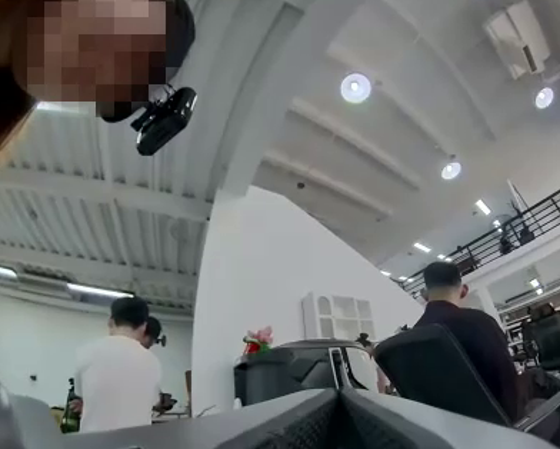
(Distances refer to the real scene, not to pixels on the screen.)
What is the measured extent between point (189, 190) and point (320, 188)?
458.5cm

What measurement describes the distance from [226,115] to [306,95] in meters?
3.686

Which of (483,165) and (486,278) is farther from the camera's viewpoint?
(483,165)

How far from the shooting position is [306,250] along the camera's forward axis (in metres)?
3.264

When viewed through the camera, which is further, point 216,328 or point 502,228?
point 502,228

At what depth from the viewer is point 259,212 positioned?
3.307 m

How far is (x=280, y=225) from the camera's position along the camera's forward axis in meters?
3.360

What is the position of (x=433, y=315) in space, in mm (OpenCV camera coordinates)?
(570, 324, 627)

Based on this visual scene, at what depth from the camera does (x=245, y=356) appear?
1.026m

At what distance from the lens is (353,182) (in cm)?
635.1

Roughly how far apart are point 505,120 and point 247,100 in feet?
22.329

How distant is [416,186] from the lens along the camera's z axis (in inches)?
244.50

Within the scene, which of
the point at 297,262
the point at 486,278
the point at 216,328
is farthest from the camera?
the point at 486,278

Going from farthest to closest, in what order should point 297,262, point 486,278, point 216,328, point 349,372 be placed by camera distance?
point 486,278
point 297,262
point 216,328
point 349,372

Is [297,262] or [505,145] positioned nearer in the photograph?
[297,262]

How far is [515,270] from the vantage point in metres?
3.268

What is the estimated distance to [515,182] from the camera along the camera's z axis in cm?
390.0

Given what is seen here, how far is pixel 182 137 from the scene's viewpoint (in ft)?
6.253

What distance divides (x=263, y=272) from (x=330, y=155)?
4.222 m

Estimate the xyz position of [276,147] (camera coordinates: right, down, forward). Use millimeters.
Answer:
(-130, -1944, 5694)

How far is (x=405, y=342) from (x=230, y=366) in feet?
3.553

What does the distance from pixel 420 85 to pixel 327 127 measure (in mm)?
2368

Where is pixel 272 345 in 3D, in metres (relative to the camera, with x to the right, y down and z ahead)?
(-0.064, 0.607, 1.010)
